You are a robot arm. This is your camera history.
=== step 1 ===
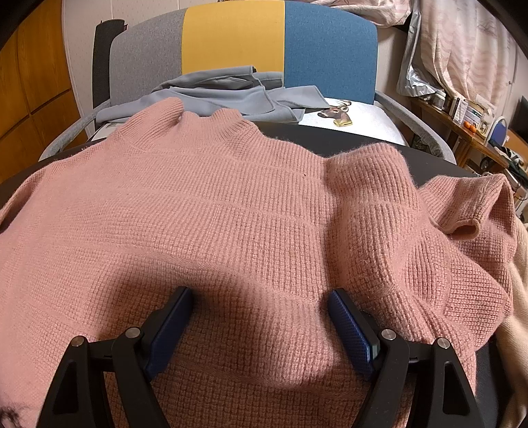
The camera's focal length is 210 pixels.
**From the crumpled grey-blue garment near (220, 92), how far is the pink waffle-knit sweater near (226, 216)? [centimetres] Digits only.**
59.0

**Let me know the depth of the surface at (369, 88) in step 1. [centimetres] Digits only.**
66.1

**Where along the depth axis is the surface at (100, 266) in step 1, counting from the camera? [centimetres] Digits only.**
10.4

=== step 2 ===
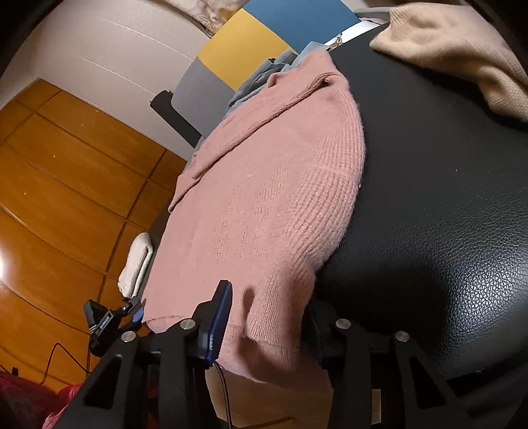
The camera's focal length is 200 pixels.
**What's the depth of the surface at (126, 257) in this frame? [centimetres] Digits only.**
104.2

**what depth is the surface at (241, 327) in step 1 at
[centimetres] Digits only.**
8.9

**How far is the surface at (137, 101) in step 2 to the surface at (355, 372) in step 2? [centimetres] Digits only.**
181.1

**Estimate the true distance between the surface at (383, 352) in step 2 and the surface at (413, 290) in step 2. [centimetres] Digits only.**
3.6

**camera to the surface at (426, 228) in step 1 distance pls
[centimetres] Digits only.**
12.7

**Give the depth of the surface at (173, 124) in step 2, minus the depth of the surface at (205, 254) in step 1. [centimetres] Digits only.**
103.3

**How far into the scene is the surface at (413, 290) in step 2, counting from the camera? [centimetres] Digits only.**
7.7

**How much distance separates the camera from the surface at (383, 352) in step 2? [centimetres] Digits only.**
6.0

